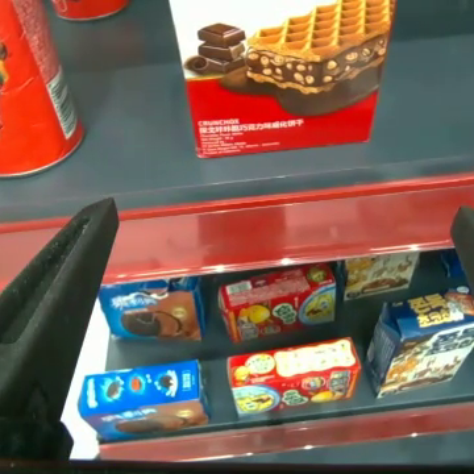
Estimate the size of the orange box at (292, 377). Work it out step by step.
Real span ≈ 13.9 cm
Edge pixels: (232, 387), (360, 366)
Span in the image = √((360 − 232)² + (387 − 366)²) = 130 px
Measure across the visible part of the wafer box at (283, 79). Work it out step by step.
Real span ≈ 8.9 cm
Edge pixels: (184, 79), (379, 79)
Span in the image = 379 − 184 = 195 px
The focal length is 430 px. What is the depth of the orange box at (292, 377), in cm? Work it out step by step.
Depth = focal length × real span ÷ span in the image = 430 × 13.9 ÷ 130 = 46.0 cm
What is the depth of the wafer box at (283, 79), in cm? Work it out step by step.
Depth = focal length × real span ÷ span in the image = 430 × 8.9 ÷ 195 = 19.6 cm
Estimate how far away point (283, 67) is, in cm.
19.0
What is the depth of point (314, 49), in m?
0.18
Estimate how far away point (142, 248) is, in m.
0.22
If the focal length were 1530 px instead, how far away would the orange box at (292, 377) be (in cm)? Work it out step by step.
Depth = focal length × real span ÷ span in the image = 1530 × 13.9 ÷ 130 = 163.6 cm
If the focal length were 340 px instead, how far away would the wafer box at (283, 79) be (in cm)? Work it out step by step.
Depth = focal length × real span ÷ span in the image = 340 × 8.9 ÷ 195 = 15.5 cm
